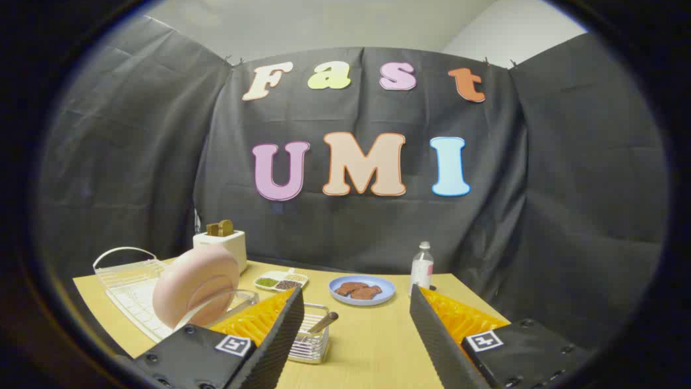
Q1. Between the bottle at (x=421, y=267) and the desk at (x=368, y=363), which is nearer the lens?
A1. The desk.

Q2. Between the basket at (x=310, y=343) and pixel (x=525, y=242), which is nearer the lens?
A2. The basket at (x=310, y=343).

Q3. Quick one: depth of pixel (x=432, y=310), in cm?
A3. 9.6cm.

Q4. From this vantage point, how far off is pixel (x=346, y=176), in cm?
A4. 94.9cm.

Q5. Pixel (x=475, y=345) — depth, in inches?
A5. 2.1in.

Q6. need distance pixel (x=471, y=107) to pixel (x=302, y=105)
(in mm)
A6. 869mm.

